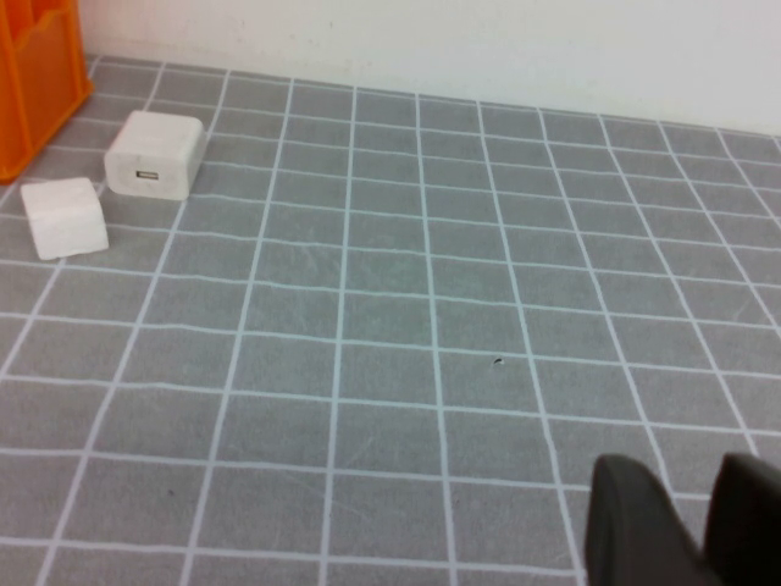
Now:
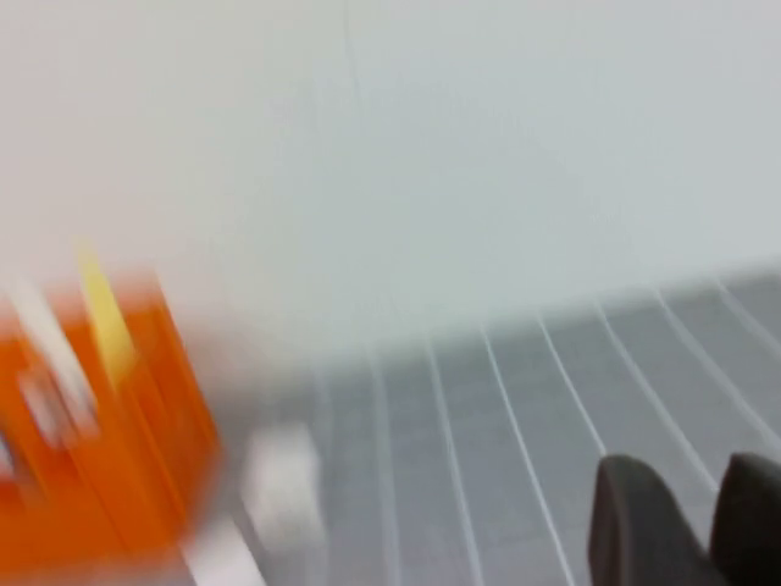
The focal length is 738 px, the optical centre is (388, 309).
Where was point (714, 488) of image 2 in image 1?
[597, 309]
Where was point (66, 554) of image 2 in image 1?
out of view
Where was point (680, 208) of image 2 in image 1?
[660, 36]
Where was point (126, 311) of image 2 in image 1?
out of view
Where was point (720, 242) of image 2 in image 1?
[681, 89]
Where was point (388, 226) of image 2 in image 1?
out of view
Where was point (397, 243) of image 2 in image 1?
out of view
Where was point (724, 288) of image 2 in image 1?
[666, 137]
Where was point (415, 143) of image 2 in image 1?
out of view
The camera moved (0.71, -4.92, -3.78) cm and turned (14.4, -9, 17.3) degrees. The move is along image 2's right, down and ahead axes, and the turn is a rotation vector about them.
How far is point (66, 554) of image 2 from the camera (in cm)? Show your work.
In image 1: out of view, so can't triangulate
Depth by eye ≈ 49.9 cm
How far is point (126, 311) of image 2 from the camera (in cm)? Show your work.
In image 1: out of view, so can't triangulate
Depth by eye ≈ 53.8 cm
